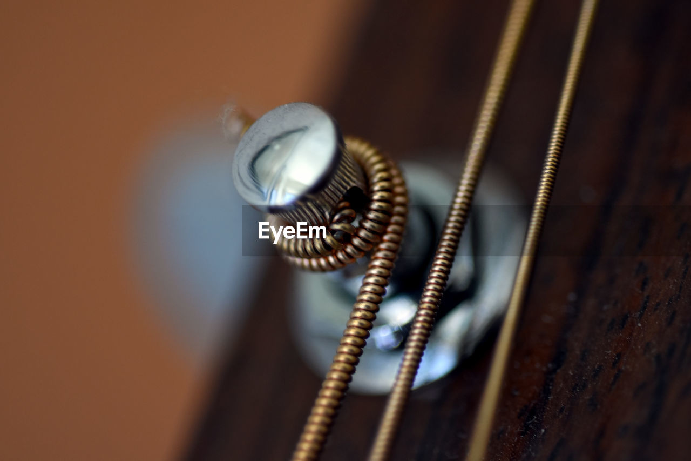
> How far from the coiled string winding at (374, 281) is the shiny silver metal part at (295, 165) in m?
0.01m
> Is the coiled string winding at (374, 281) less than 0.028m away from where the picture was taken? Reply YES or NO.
NO
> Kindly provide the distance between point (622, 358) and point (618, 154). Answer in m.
0.02m
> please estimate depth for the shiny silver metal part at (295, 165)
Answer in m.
0.05m
